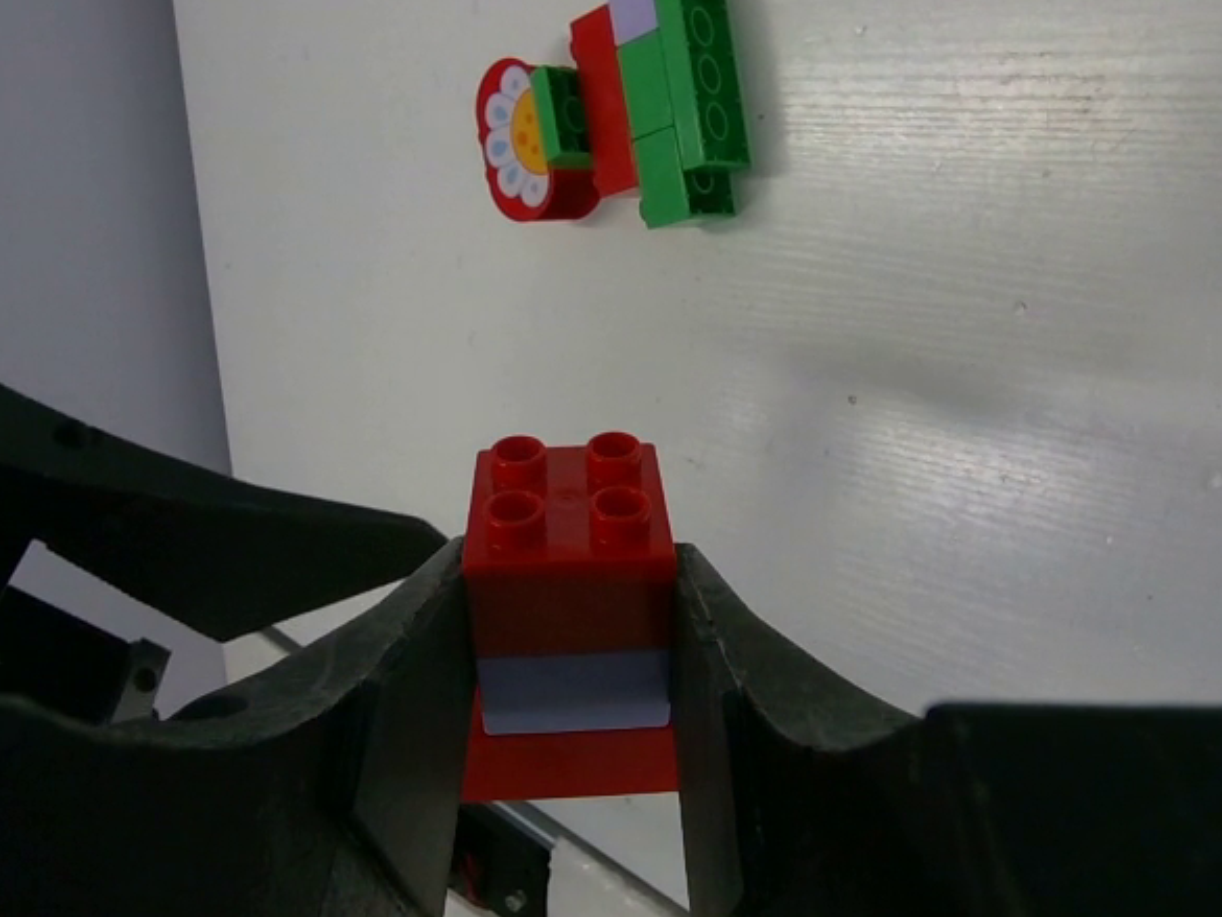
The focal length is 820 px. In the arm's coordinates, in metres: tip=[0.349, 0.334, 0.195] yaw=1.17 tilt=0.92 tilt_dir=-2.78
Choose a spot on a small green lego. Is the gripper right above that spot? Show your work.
Small green lego: at (558, 105)
Going straight down, the gripper lands at: (941, 413)
Error right in the picture ~ -0.130 m
Error up in the picture ~ 0.104 m
Picture right, in the arm's axes = (cos(yaw), sin(yaw)) = (cos(1.17), sin(1.17)) = (0.390, 0.921)
Picture up, in the arm's axes = (-sin(yaw), cos(yaw)) = (-0.921, 0.390)
Move = error right * picture right + error up * picture up = -0.130 * (0.390, 0.921) + 0.104 * (-0.921, 0.390) = (-0.146, -0.079) m
Target = tip + move = (0.349, 0.334) + (-0.146, -0.079) = (0.203, 0.255) m
Distance to move = sqrt((-0.146)**2 + (-0.079)**2) = 0.166 m
Lined up (within 0.02 m)? 0.166 >= 0.02, so no
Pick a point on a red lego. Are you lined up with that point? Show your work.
Red lego: at (569, 550)
Going straight down, the gripper lands at: (941, 413)
Error right in the picture ~ 0.015 m (measured parallel to the ground, though from here the point appears left of the landing spot)
Error up in the picture ~ 0.011 m (measured parallel to the ground, though from here the point appears below the landing spot)
Picture right, in the arm's axes = (cos(yaw), sin(yaw)) = (cos(1.17), sin(1.17)) = (0.390, 0.921)
Picture up, in the arm's axes = (-sin(yaw), cos(yaw)) = (-0.921, 0.390)
Move = error right * picture right + error up * picture up = 0.015 * (0.390, 0.921) + 0.011 * (-0.921, 0.390) = (-0.004, 0.018) m
Target = tip + move = (0.349, 0.334) + (-0.004, 0.018) = (0.345, 0.352) m
Distance to move = sqrt((-0.004)**2 + 0.018**2) = 0.018 m
Lined up (within 0.02 m)? 0.018 < 0.02, so yes
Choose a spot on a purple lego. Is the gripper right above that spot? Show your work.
Purple lego: at (627, 24)
Going straight down, the gripper lands at: (941, 413)
Error right in the picture ~ -0.103 m
Error up in the picture ~ 0.127 m
Picture right, in the arm's axes = (cos(yaw), sin(yaw)) = (cos(1.17), sin(1.17)) = (0.390, 0.921)
Picture up, in the arm's axes = (-sin(yaw), cos(yaw)) = (-0.921, 0.390)
Move = error right * picture right + error up * picture up = -0.103 * (0.390, 0.921) + 0.127 * (-0.921, 0.390) = (-0.157, -0.045) m
Target = tip + move = (0.349, 0.334) + (-0.157, -0.045) = (0.192, 0.289) m
Distance to move = sqrt((-0.157)**2 + (-0.045)**2) = 0.163 m
Lined up (within 0.02 m)? 0.163 >= 0.02, so no
